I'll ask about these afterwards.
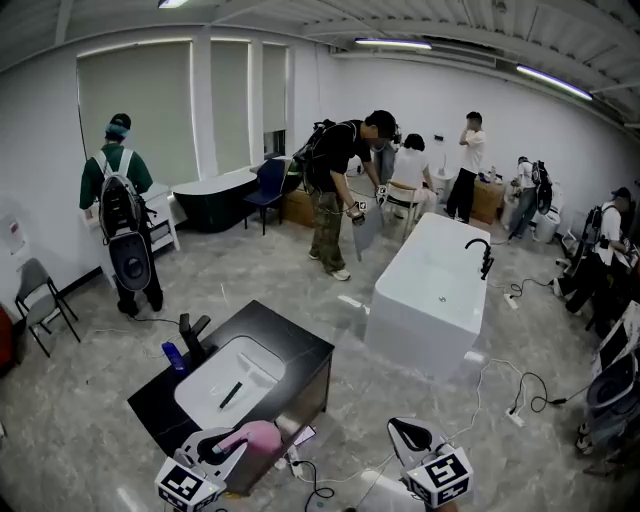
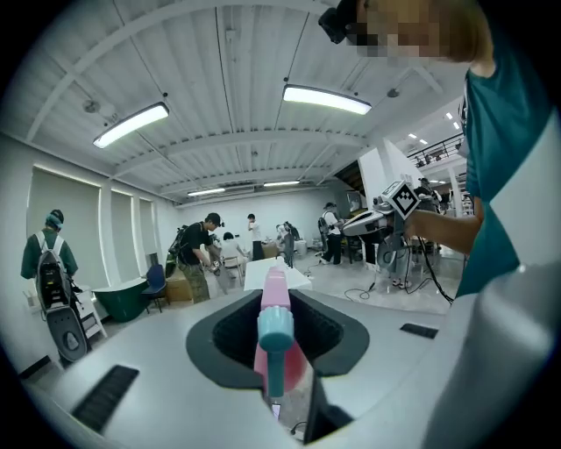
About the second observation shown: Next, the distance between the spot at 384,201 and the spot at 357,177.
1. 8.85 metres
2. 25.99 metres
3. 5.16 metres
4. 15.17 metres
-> 3.
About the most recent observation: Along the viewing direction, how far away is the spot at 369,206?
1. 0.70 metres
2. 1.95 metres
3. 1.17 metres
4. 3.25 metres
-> 4.
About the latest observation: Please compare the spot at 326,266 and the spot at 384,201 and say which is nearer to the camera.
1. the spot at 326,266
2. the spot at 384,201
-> 2.
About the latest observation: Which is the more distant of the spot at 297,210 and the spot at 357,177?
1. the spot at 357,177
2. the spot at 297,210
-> 2.
